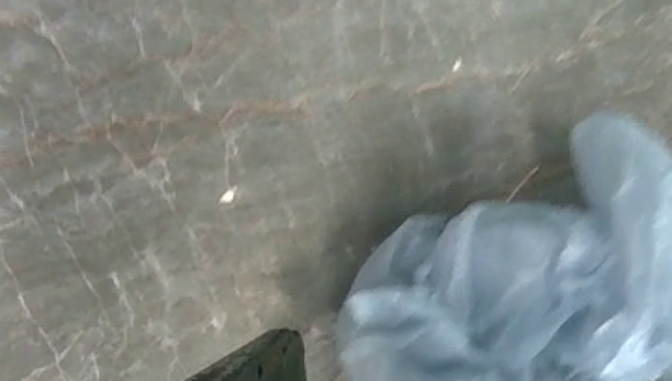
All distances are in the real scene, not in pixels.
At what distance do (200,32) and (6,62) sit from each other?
0.192 ft

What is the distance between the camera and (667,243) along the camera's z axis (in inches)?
9.53

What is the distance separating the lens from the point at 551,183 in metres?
0.35

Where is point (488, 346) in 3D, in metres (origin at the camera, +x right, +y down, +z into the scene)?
(0.049, 0.051, 0.256)

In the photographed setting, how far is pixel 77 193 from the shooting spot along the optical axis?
0.28 m

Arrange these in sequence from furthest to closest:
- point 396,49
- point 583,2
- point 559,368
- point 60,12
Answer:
point 583,2 → point 396,49 → point 60,12 → point 559,368

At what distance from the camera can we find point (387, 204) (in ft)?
1.04

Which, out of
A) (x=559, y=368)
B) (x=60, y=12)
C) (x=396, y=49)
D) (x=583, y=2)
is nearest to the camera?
(x=559, y=368)

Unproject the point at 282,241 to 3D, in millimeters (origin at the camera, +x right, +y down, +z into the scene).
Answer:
(-18, 19, 303)

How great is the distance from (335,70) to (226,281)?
0.284 feet

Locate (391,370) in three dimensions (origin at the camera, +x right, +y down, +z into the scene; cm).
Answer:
(1.8, 5.8, 26.1)

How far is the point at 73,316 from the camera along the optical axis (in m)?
0.28

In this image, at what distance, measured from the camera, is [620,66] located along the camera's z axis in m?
0.36

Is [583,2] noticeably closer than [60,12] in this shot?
No

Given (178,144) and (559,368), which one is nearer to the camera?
(559,368)

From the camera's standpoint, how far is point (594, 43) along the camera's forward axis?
13.98 inches

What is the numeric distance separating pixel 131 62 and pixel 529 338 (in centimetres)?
15.7

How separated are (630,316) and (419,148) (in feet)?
0.38

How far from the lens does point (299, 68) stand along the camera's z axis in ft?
1.00

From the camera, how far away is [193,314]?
292 mm

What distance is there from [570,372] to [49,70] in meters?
0.19

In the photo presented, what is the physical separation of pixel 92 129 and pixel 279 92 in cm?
6.2
